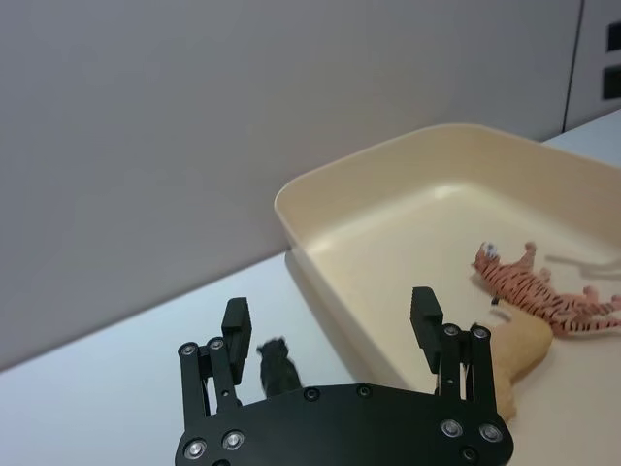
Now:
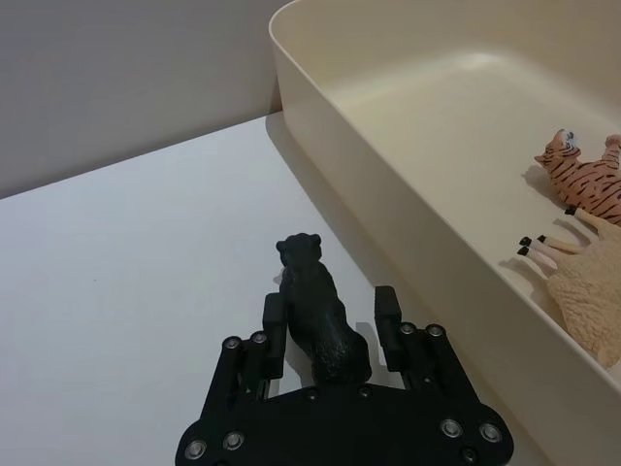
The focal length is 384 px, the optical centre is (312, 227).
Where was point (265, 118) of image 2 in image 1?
[284, 254]
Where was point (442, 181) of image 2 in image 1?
[405, 288]
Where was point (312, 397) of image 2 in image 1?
on the gripper
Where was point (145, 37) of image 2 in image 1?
[200, 218]
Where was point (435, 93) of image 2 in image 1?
[408, 221]
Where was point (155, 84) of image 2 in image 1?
[208, 244]
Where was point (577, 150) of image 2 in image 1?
[496, 257]
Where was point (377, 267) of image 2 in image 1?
[354, 357]
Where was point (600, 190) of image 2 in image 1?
[516, 285]
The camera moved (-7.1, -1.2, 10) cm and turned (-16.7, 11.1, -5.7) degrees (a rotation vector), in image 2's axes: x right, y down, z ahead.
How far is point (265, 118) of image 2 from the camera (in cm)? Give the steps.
Match in image 1: (284, 254)
Lens distortion: small
Corrected for the turn = (284, 254) rotated by (16.7, -11.1, 5.7) degrees = (208, 132)
Disparity in x = 208 - 265 = -57 px
Pixels from centre = 208 - 312 = -104 px
Depth = (focal length * move right - pixels from centre * move ahead) / disparity = (384 * (-7.1) - (-104) * 10) / (-57) = (-2726.4 - (-1040)) / (-57) = -1686.4 / (-57) = 29.6 cm
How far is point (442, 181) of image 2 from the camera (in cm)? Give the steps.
Match in image 1: (405, 288)
Lens distortion: small
Corrected for the turn = (405, 288) rotated by (16.7, -11.1, 5.7) degrees = (327, 180)
Disparity in x = 327 - 442 = -115 px
Pixels from centre = 327 - 312 = 15 px
Depth = (focal length * move right - pixels from centre * move ahead) / disparity = (384 * (-7.1) - 15 * 10) / (-115) = (-2726.4 - 150) / (-115) = -2876.4 / (-115) = 25.0 cm
